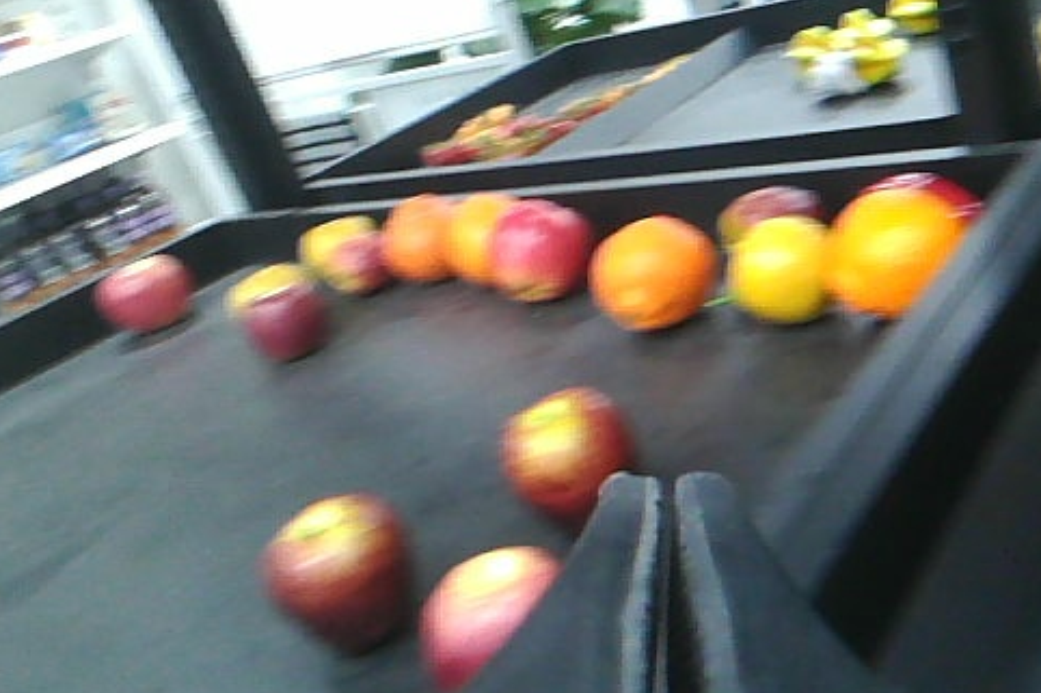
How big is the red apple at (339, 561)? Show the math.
True span ≈ 8.4 cm
Opposite edges: (293, 515), (400, 622)
Span in pixels = √((400 - 293)² + (622 - 515)²) = 151 px
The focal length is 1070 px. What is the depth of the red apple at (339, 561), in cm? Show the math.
Depth = focal length × true span / span in pixels = 1070 × 8.4 / 151 = 59.5 cm
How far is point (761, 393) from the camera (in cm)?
73.9
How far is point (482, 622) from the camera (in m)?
0.482
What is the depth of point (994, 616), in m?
0.474
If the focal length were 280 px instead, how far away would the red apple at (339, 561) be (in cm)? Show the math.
Depth = focal length × true span / span in pixels = 280 × 8.4 / 151 = 15.6 cm
